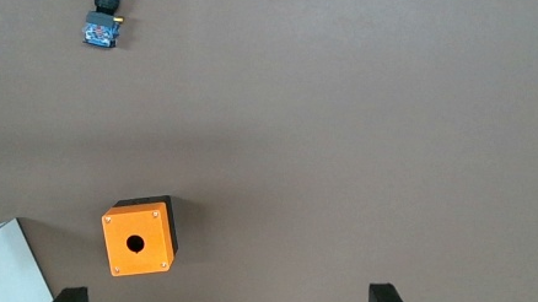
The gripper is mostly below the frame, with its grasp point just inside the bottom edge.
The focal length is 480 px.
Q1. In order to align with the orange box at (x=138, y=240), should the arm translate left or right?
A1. left

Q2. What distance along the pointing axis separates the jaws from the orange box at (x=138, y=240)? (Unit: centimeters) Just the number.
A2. 40.5

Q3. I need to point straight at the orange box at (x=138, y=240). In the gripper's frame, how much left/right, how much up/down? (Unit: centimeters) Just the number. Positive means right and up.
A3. [-13.5, -13.3]

